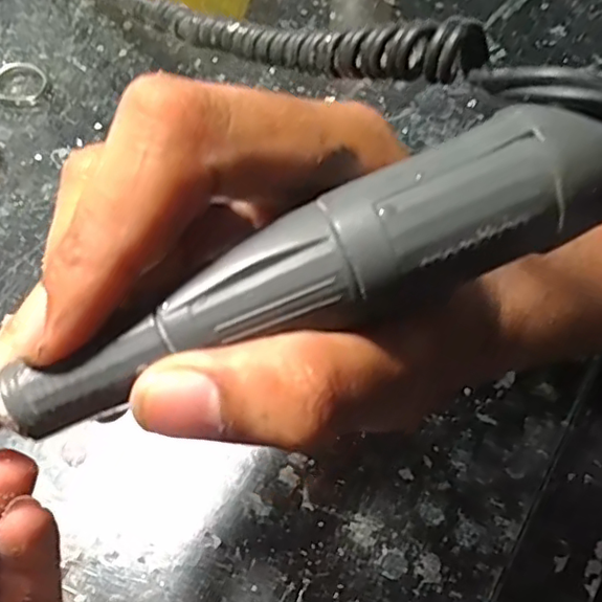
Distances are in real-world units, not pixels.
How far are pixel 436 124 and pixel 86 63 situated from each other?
0.610ft

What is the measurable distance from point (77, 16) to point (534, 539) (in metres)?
0.351

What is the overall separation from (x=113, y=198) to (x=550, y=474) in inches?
8.05

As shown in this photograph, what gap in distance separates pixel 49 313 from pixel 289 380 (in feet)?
0.145

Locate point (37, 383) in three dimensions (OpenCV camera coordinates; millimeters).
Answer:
(-49, 16, 115)

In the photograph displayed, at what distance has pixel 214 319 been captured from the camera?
115mm

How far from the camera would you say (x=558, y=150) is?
0.117 meters

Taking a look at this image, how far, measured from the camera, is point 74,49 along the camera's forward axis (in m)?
0.357

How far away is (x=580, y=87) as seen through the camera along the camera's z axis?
0.117 meters

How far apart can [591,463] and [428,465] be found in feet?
0.211

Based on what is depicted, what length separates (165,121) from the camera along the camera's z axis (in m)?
0.107

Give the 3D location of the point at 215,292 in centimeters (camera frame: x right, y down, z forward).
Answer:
(-1.6, -0.1, 11.6)

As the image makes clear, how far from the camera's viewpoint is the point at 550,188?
117mm

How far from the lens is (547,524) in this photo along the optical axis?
0.757 feet

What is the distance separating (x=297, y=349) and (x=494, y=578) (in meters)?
0.161

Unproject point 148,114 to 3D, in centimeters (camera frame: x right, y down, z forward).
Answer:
(-2.5, -2.9, 10.7)

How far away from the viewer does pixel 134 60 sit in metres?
0.352

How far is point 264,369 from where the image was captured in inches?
4.31
